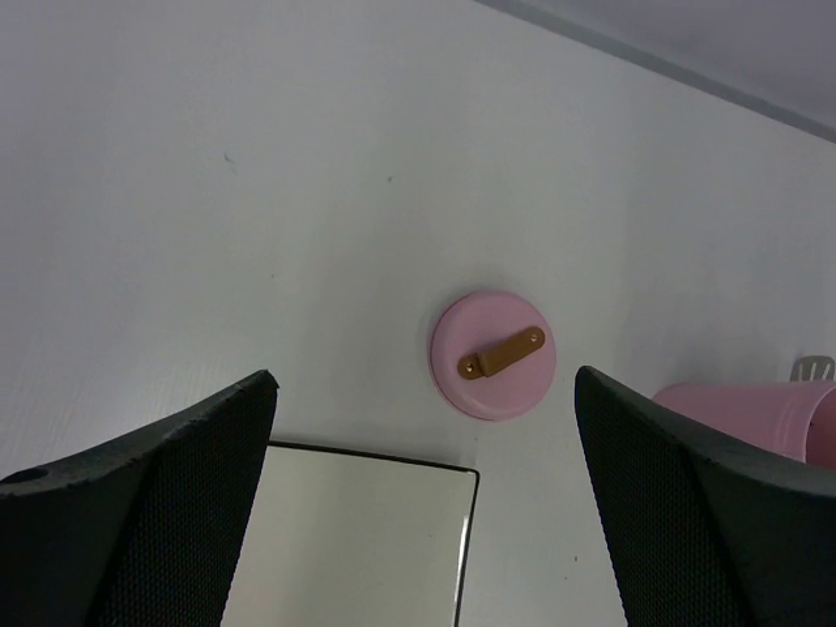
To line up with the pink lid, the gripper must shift right.
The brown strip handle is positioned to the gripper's right.
